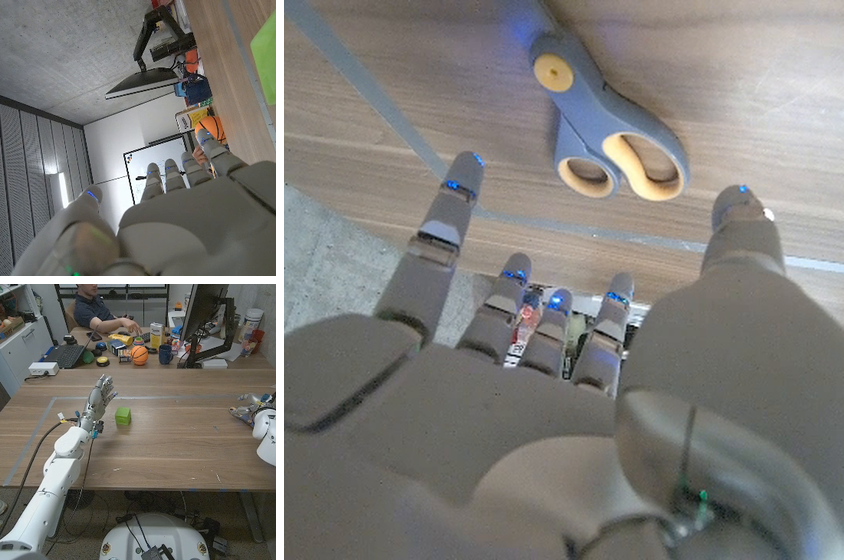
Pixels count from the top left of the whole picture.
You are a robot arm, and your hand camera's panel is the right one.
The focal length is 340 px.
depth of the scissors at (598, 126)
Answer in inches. 6.5 in
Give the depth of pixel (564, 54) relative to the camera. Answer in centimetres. 13.6 cm
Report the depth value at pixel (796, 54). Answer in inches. 4.8 in
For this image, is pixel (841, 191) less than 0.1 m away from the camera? no
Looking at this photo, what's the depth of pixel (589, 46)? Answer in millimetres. 145 mm
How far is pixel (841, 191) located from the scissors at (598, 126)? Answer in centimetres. 13.9 cm
